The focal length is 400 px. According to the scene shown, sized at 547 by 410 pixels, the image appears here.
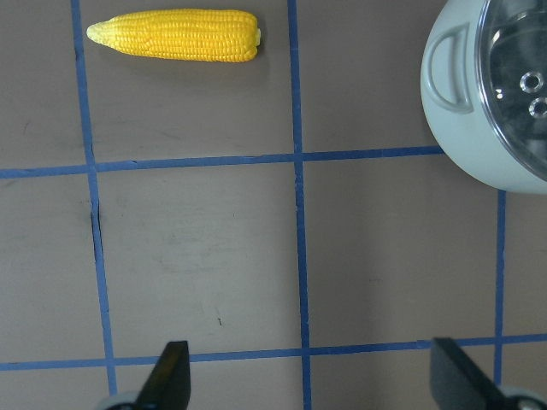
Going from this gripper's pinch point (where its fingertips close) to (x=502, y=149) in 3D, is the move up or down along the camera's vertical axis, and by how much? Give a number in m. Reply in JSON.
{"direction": "up", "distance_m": 0.104}

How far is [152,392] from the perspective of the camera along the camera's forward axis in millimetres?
112

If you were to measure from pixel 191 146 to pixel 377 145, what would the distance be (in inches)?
8.38

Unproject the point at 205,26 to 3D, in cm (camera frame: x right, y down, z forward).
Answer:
(-7.2, -17.9, 39.7)

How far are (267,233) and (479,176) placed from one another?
23.5 centimetres

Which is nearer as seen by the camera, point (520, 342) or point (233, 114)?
point (233, 114)

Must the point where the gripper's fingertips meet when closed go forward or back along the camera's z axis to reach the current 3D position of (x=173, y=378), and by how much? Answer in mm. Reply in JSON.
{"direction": "back", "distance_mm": 36}

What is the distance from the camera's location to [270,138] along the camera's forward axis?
453 millimetres

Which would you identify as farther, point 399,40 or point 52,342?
point 52,342

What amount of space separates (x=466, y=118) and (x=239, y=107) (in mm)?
235

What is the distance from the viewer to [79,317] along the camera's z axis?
0.472 m

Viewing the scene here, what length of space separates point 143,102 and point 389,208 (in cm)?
30.8

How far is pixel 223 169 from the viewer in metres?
0.455

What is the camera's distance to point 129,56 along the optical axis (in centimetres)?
44.1

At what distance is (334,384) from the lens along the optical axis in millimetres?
486

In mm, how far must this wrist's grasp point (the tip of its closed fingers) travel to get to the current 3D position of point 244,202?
310

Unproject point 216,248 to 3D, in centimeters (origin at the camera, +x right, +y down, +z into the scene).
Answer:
(-7.1, 5.3, 46.5)

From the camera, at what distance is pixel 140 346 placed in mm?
477

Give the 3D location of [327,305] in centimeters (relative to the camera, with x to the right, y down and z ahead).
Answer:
(6.1, 12.2, 47.5)

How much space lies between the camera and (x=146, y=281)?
468 millimetres

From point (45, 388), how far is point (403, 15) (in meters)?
0.610

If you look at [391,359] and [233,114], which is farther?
[391,359]

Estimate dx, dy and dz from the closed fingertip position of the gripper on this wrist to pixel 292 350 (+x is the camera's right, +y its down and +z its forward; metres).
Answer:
(0.007, 0.120, 0.320)

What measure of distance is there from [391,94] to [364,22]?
3.34 inches

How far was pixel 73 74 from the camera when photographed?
0.442 meters
